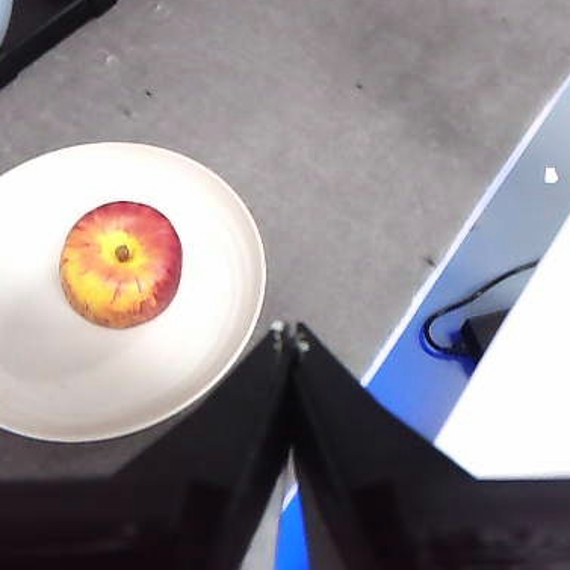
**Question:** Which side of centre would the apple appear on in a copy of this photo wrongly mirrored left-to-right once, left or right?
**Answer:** Right.

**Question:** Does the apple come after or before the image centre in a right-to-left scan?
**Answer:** After.

